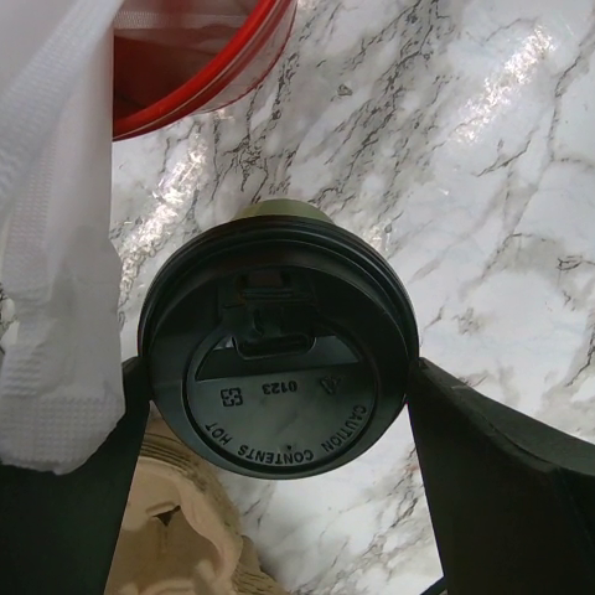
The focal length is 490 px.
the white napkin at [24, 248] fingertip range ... 9.7 cm
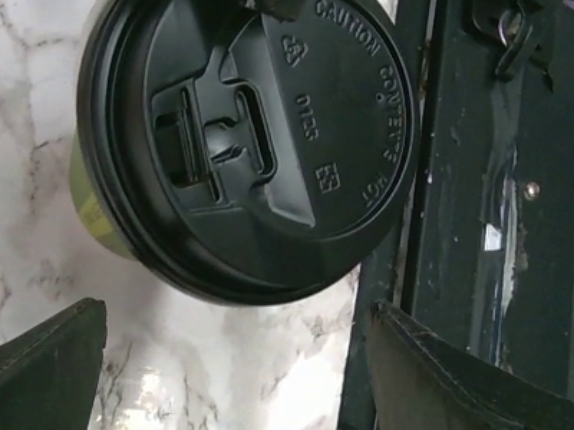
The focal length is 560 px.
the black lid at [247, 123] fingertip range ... 5.1 cm
